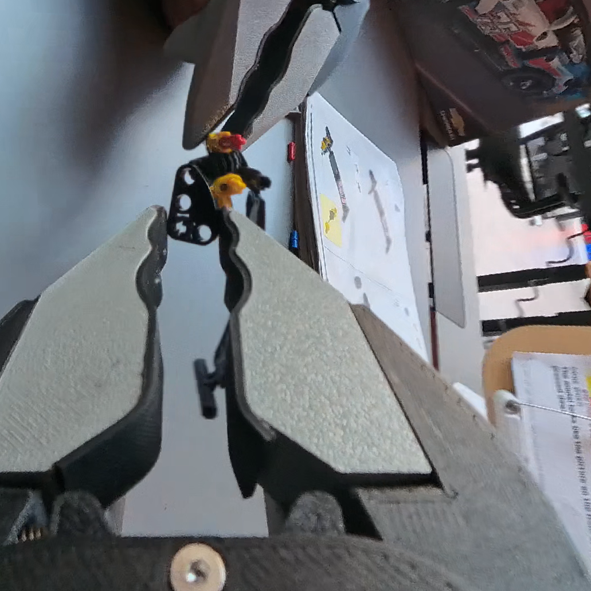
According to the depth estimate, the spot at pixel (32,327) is 8.0 cm from the camera.
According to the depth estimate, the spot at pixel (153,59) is 25.8 cm from the camera.
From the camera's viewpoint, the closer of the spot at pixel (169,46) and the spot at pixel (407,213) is the spot at pixel (169,46).
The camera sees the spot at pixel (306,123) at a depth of 37.4 cm.
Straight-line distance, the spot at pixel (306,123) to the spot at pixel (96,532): 36.3 cm.
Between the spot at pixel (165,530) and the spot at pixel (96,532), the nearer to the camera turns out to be the spot at pixel (96,532).
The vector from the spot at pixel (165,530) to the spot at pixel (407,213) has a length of 43.2 cm.
